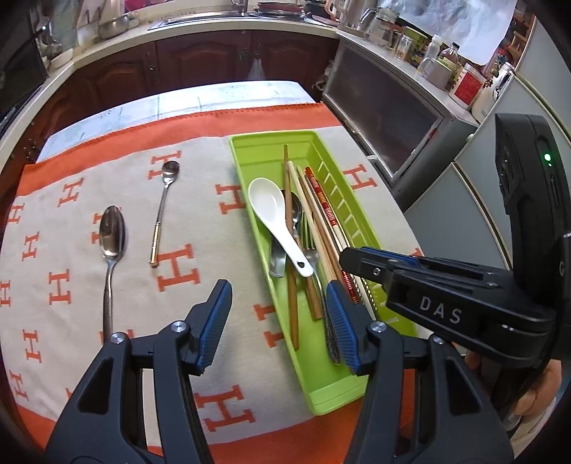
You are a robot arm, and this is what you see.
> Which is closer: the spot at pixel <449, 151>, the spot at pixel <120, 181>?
the spot at pixel <120, 181>
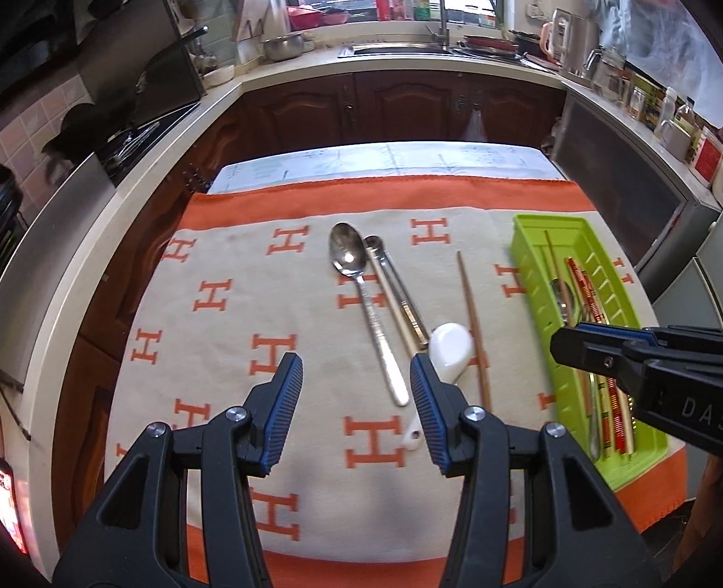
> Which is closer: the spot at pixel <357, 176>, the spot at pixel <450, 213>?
the spot at pixel <450, 213>
